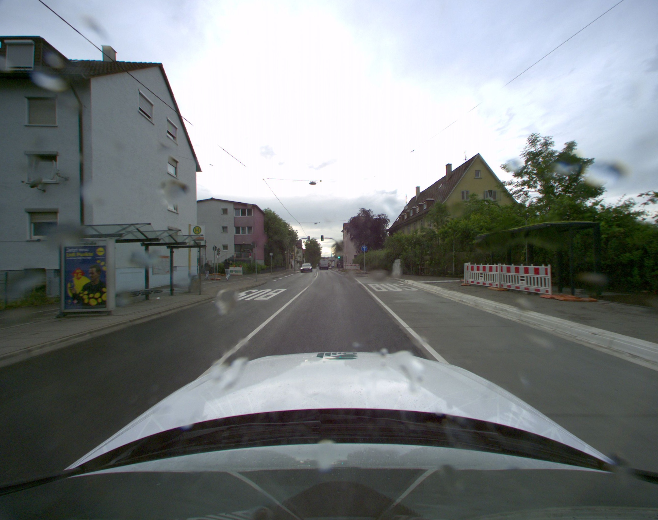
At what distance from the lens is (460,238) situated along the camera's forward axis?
16923mm

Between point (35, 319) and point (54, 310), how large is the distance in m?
1.84

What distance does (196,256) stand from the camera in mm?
21424

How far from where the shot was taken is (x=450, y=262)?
17.9 meters

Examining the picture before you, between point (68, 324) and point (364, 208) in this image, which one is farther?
point (364, 208)

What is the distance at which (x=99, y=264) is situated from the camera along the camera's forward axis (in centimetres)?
687

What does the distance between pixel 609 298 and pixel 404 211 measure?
42866 mm

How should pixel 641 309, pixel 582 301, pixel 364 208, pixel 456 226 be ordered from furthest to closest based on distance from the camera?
pixel 364 208 → pixel 456 226 → pixel 582 301 → pixel 641 309

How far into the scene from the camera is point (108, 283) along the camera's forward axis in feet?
22.4

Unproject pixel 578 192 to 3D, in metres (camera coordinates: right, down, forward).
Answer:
(11.33, -3.02, 11.40)

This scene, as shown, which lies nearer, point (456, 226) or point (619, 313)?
point (619, 313)

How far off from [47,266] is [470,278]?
20.0 meters

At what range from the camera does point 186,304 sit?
336 inches

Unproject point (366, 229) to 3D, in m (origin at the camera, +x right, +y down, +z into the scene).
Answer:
(6.02, -5.30, 45.20)

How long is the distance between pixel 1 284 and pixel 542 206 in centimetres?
2734

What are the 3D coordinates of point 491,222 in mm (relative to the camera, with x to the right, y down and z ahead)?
(10895, -2443, 16986)

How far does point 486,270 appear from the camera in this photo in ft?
36.2

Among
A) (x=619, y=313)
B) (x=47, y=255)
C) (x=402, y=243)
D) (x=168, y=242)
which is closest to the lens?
(x=619, y=313)

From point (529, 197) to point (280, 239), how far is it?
122 feet

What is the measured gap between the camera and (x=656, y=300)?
6.64 metres

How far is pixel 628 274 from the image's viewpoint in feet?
29.3

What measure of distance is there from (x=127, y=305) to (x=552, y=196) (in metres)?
19.7

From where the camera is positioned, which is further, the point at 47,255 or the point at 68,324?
the point at 47,255
